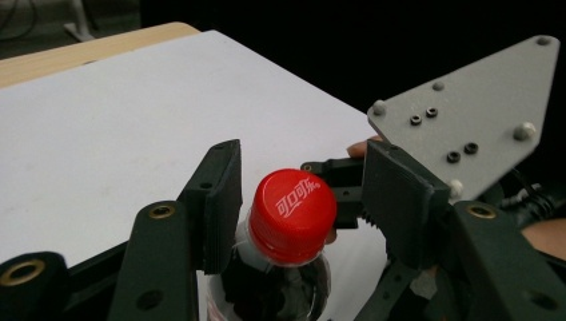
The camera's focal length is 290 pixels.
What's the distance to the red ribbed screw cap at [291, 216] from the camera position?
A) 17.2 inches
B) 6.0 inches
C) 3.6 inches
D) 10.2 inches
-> C
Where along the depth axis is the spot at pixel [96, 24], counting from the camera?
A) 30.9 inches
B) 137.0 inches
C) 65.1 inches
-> C
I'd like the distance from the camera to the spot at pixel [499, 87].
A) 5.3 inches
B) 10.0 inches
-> A
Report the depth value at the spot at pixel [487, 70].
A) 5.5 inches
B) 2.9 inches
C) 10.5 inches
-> A
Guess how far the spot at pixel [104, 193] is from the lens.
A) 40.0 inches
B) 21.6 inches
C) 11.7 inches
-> C
